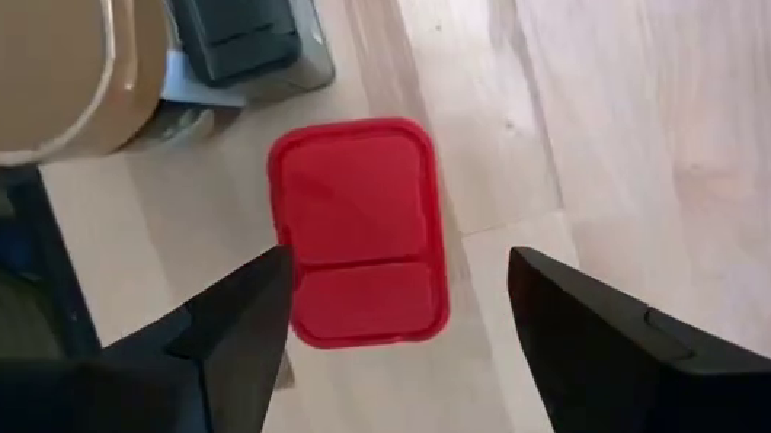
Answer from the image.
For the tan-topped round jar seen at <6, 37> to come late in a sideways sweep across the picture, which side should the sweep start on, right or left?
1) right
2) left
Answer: 1)
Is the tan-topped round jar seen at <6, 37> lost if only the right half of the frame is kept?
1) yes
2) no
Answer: 1)
